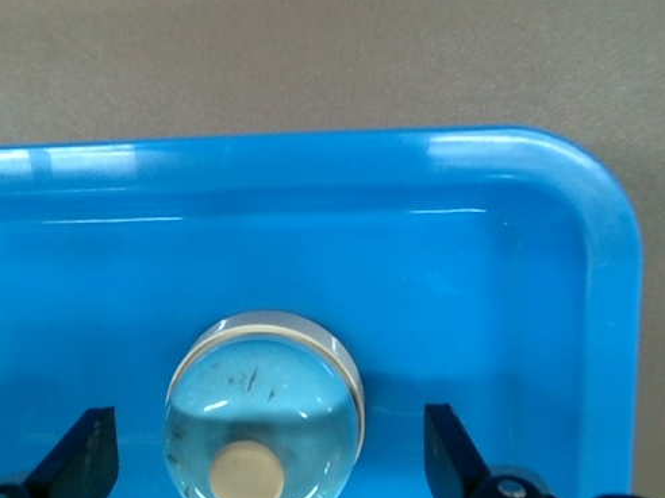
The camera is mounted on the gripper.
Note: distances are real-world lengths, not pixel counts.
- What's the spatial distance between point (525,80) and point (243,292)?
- Straight line: 11.1cm.
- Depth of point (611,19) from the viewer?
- The camera is 15.8cm from point (611,19).
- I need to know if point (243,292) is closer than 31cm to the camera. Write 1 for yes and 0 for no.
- 1
